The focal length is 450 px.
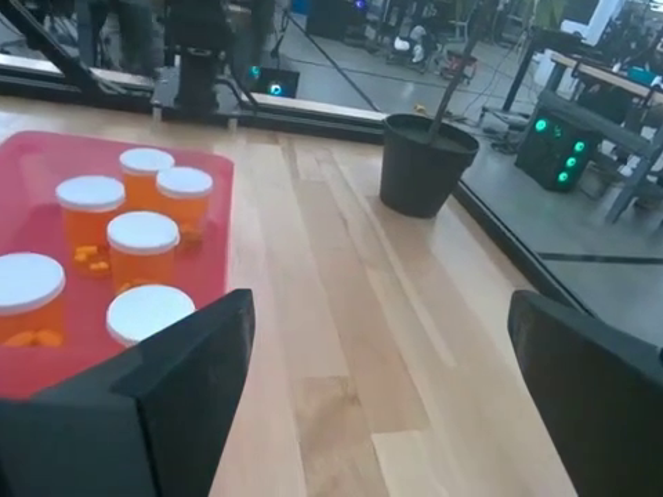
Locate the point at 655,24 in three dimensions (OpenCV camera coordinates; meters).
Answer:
(2.374, -1.643, 3.201)

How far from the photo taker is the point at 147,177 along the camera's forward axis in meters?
0.38

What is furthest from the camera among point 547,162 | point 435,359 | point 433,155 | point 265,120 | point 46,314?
point 547,162

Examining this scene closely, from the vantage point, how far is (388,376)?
33.9 cm

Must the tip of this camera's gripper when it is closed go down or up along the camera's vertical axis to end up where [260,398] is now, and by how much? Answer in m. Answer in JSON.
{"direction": "down", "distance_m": 0.081}

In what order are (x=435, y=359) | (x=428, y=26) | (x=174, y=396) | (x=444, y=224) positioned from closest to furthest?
(x=174, y=396), (x=435, y=359), (x=444, y=224), (x=428, y=26)

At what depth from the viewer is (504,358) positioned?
384 millimetres

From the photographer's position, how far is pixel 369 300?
409 mm

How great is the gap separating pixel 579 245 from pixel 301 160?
2315mm

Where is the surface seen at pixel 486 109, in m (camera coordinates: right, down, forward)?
(1.380, -1.231, 3.933)

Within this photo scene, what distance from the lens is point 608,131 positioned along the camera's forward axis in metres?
2.88

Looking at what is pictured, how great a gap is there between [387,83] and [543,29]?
1334mm

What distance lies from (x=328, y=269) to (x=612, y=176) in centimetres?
338.3

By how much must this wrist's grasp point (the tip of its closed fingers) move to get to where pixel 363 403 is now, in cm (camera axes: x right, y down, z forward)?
(1.0, 9.0, 20.3)

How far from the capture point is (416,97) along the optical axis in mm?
3692

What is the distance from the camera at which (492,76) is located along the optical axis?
420.5 centimetres

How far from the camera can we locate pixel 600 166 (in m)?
3.14

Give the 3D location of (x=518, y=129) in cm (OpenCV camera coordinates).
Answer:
(161.4, -102.9, 381.3)

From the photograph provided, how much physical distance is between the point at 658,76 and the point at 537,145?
806mm

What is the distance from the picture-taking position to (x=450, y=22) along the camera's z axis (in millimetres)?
4342

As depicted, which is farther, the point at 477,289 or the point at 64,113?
the point at 64,113

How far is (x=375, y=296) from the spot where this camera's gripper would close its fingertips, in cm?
31.0

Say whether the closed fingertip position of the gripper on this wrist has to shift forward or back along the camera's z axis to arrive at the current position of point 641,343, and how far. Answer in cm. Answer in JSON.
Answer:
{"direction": "back", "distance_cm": 3.0}

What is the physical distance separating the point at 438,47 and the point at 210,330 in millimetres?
4919

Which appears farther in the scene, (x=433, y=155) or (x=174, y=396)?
(x=433, y=155)

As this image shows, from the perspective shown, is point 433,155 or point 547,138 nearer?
point 433,155

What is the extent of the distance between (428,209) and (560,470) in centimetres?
32.8
